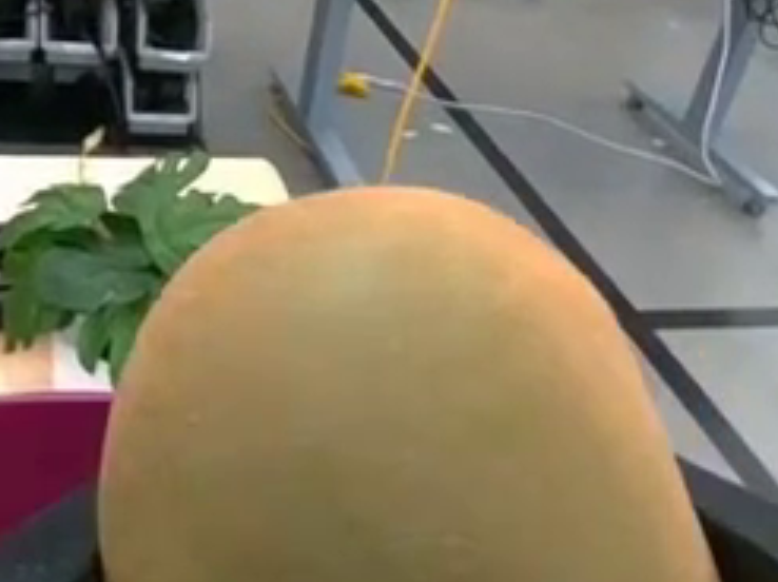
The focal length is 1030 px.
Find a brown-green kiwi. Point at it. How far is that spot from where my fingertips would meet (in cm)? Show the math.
Where the fingertips would meet: pixel (390, 495), depth: about 10.9 cm
Brown-green kiwi: pixel (400, 532), depth: about 7.3 cm
Ahead = object depth - fingertip depth = 7.3 - 10.9 = -3.6 cm
Right of the fingertips: about -0.3 cm
Down from the fingertips: about -0.3 cm
Total distance = sqrt(ahead^2 + right^2 + down^2) = sqrt((-3.6)^2 + (-0.3)^2 + (-0.3)^2) = 3.6 cm
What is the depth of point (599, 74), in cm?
342.2
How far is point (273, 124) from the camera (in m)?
2.61
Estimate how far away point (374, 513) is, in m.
0.07
